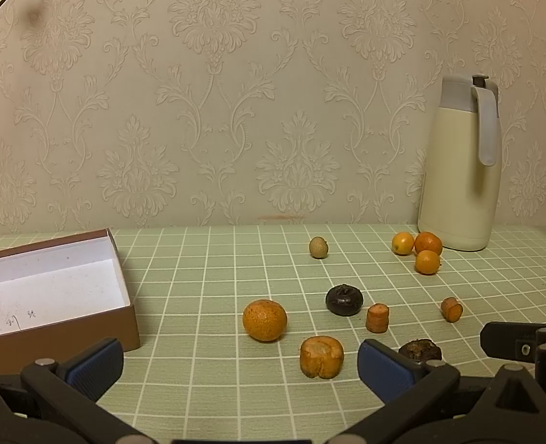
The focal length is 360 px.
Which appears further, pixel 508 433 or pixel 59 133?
pixel 59 133

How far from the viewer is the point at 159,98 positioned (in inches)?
20.65

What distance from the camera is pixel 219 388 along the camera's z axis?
9.97 inches

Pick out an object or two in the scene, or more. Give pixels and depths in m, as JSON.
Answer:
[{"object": "open brown box", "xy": [9, 295], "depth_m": 0.350}, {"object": "cut orange chunk", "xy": [321, 356], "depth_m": 0.266}, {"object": "green checked tablecloth", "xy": [203, 412], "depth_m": 0.227}, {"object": "small brown fruit", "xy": [318, 247], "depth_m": 0.473}]

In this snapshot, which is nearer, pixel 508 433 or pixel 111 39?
pixel 508 433

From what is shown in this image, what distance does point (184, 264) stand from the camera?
17.93 inches

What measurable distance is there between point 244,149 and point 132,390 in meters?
0.41

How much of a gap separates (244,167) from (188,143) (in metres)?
0.10

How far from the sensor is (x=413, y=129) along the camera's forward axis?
1.923ft

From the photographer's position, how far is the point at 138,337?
0.29 metres

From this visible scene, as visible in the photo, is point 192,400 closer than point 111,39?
Yes

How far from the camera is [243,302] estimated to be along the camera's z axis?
376 millimetres

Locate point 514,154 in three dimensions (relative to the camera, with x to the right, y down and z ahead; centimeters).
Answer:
(50.4, -15.0, 62.0)

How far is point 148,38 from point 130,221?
30.7 cm

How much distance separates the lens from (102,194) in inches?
22.08

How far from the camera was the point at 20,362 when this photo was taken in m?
0.23

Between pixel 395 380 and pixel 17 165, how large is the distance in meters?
0.66

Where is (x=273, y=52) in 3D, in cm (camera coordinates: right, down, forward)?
(0.4, -26.6, 52.2)
